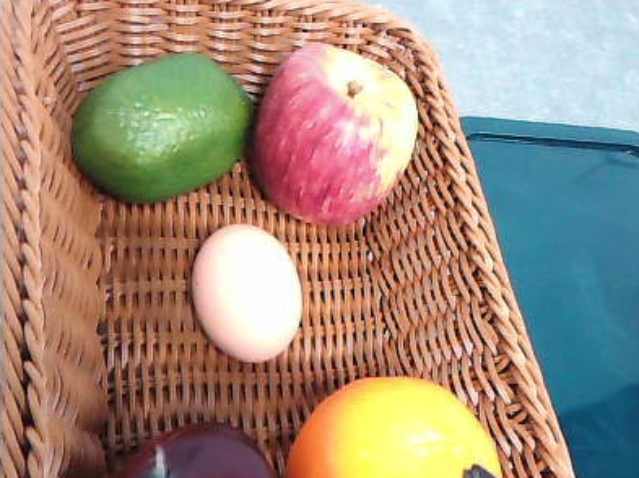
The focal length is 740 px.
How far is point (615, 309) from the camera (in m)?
0.414
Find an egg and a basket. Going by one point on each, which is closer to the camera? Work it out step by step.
Egg: pixel (249, 293), depth ≈ 29.0 cm
Basket: pixel (49, 330), depth ≈ 24.4 cm
Compare the depths: 24.4 < 29.0
Closer to the camera: basket
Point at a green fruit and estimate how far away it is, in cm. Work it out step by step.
Position in the image: (163, 124)
Edges: (75, 157), (251, 98)
Apparent size = √((251 − 75)² + (157 − 98)²) = 186 px
True size ≈ 8.0 cm
Distance from the camera = focal length × true size / apparent size = 740 × 8.0 / 186 = 31.8 cm
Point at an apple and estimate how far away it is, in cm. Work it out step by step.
Position in the image: (335, 130)
Edges: (292, 215), (371, 58)
Apparent size = √((371 − 292)² + (215 − 58)²) = 176 px
True size ≈ 7.8 cm
Distance from the camera = focal length × true size / apparent size = 740 × 7.8 / 176 = 32.8 cm
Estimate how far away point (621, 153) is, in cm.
47.7
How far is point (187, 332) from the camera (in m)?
0.313
